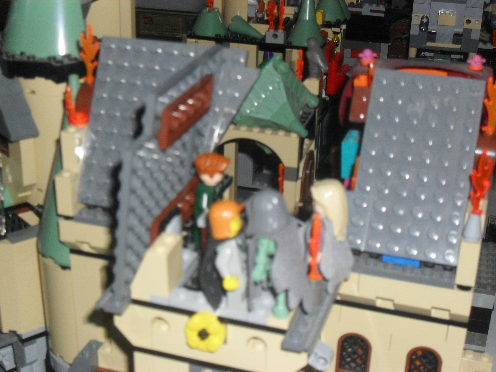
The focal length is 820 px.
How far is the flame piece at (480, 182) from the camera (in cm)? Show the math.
Edges: (485, 148), (474, 214)
True span ≈ 2.7 cm
Apparent span = √((485 - 474)² + (214 - 148)²) = 67 px
Depth = focal length · true span / apparent span = 820 · 2.7 / 67 = 33.0 cm
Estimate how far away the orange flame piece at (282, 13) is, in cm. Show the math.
Edges: (282, 0), (280, 30)
True span ≈ 2.6 cm
Apparent span = √((282 - 280)² + (30 - 0)²) = 30 px
Depth = focal length · true span / apparent span = 820 · 2.6 / 30 = 71.1 cm
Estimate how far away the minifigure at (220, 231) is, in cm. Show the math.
Edges: (230, 200), (214, 309)
True span ≈ 4.2 cm
Apparent span = √((230 - 214)² + (309 - 200)²) = 110 px
Depth = focal length · true span / apparent span = 820 · 4.2 / 110 = 31.3 cm
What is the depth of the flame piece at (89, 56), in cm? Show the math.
Edges: (89, 24), (87, 83)
True span ≈ 2.8 cm
Apparent span = √((89 - 87)² + (83 - 24)²) = 59 px
Depth = focal length · true span / apparent span = 820 · 2.8 / 59 = 38.9 cm
